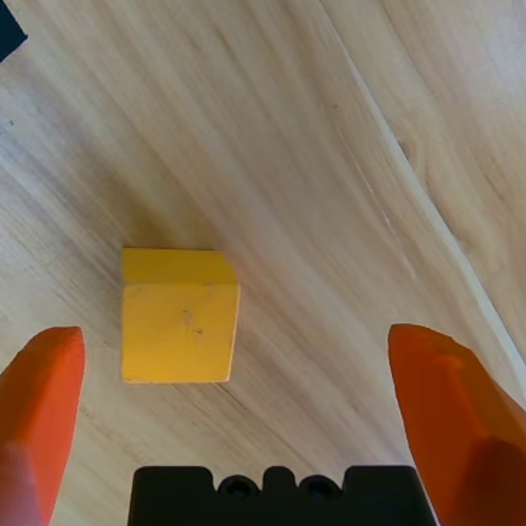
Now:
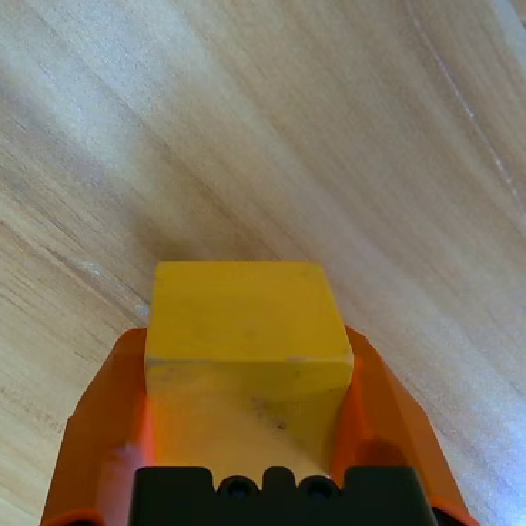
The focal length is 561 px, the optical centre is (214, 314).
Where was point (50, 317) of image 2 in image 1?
[90, 312]
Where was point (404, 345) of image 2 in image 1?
[330, 342]
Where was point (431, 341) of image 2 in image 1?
[348, 339]
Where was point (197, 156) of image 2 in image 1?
[208, 204]
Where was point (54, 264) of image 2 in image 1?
[101, 272]
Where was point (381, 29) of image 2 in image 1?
[321, 137]
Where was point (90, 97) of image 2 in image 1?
[145, 162]
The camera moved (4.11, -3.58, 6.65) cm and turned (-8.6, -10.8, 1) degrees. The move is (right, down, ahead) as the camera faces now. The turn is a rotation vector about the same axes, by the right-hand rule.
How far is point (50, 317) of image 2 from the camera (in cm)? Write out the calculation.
In image 1: (90, 312)
Lens distortion: small
With the camera's turn undone = (90, 312) rotated by (8.6, 10.8, -1) degrees = (196, 229)
Disparity in x = 196 - 50 = 146 px
Pixels from centre = 196 - 214 = -18 px
Depth = (focal length * move right - pixels from centre * move ahead) / disparity = (561 * 4.11 - (-18) * 6.65) / 146 = (2305.71 - (-119.7)) / 146 = 2425.41 / 146 = 16.6 cm
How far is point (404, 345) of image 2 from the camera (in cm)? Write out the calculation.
In image 1: (330, 342)
Lens distortion: small
With the camera's turn undone = (330, 342) rotated by (8.6, 10.8, -1) degrees = (447, 253)
Disparity in y = 253 - 345 = -92 px
Pixels from centre = 253 - 314 = -61 px
Depth = (focal length * move down - pixels from centre * move ahead) / disparity = (561 * (-3.58) - (-61) * 6.65) / (-92) = (-2008.38 - (-405.65)) / (-92) = -1602.73 / (-92) = 17.4 cm
